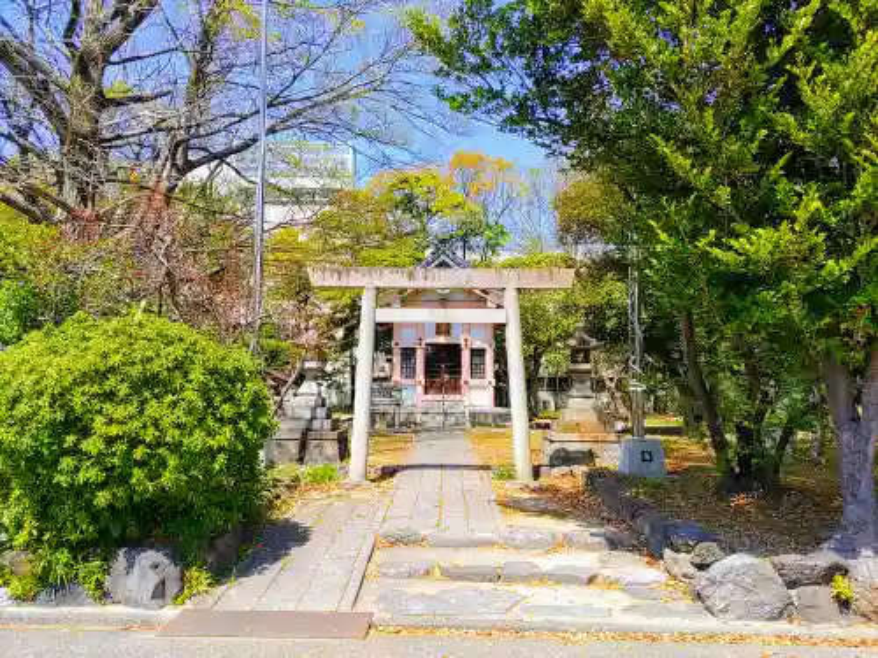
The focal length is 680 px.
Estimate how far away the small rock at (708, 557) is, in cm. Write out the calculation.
Endpoints: (690, 563), (720, 544)
Physical span ≈ 28.0 cm
Span in the image = sqrt((720 - 690)^2 + (563 - 544)^2) = 36 px
Distance = focal length * physical span / span in the image = 680 * 28.0 / 36 = 528.9 cm
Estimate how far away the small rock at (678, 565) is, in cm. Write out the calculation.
Endpoints: (662, 561), (698, 571)
Physical span ≈ 32.3 cm
Span in the image = sqrt((698 - 662)^2 + (571 - 561)^2) = 37 px
Distance = focal length * physical span / span in the image = 680 * 32.3 / 37 = 593.6 cm
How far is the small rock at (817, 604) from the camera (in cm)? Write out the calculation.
Endpoints: (794, 606), (839, 606)
Physical span ≈ 32.4 cm
Span in the image = 839 - 794 = 45 px
Distance = focal length * physical span / span in the image = 680 * 32.4 / 45 = 489.6 cm
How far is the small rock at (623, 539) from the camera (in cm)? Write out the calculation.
Endpoints: (604, 538), (637, 541)
Physical span ≈ 34.0 cm
Span in the image = sqrt((637 - 604)^2 + (541 - 538)^2) = 33 px
Distance = focal length * physical span / span in the image = 680 * 34.0 / 33 = 700.6 cm
